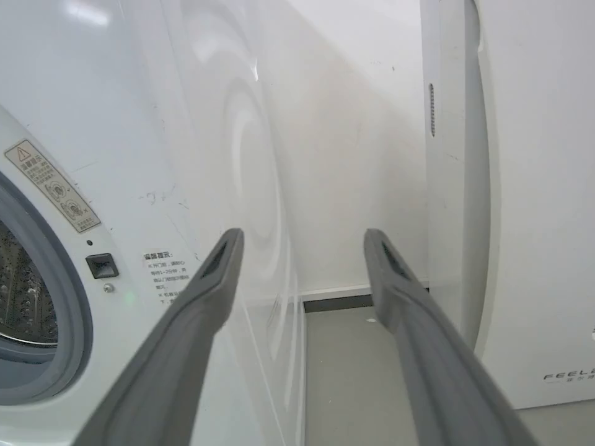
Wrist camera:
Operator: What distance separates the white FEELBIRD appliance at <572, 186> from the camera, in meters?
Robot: About 0.351 m from the camera.
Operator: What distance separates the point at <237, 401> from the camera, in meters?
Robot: About 0.292 m from the camera.
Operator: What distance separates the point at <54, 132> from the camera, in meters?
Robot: About 0.199 m from the camera.
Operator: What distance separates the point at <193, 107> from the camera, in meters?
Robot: About 0.251 m from the camera.
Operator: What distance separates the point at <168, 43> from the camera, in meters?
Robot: About 0.215 m from the camera.
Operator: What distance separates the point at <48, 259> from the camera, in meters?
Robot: About 0.259 m from the camera.
